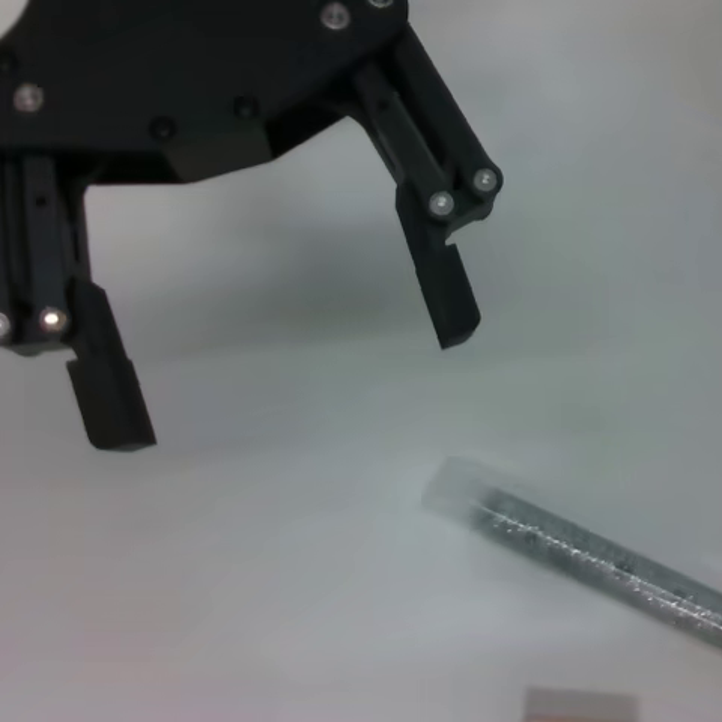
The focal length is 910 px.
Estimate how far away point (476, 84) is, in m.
0.320
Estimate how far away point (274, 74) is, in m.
0.165
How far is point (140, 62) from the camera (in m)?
0.162
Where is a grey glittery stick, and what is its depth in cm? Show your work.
Location: (503, 518)
Edge pixels: (636, 608), (658, 565)
Apparent size = √((658 − 636)² + (608 − 565)²) = 48 px
Physical size ≈ 1.3 cm
Distance = focal length × physical size ÷ apparent size = 910 × 1.3 ÷ 48 = 24.6 cm
